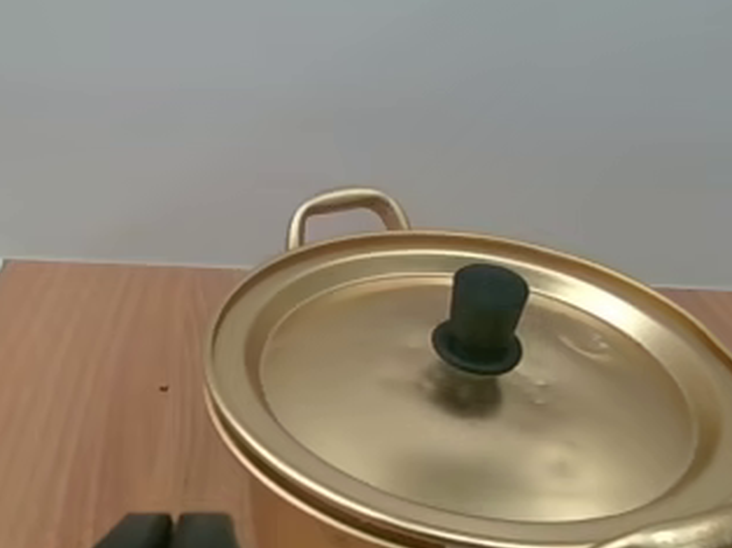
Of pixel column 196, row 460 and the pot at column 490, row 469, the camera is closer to the pot at column 490, row 469.
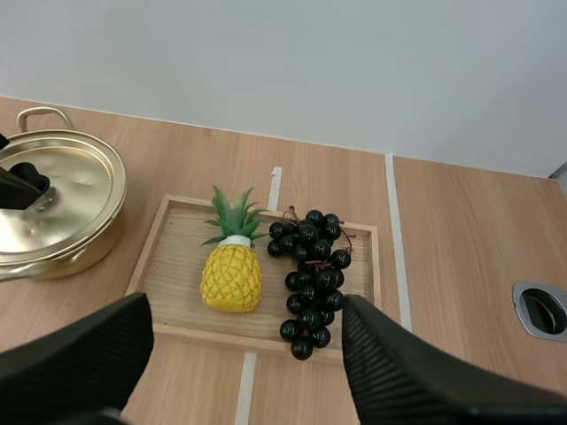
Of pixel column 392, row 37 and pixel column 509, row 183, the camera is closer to pixel column 392, row 37.
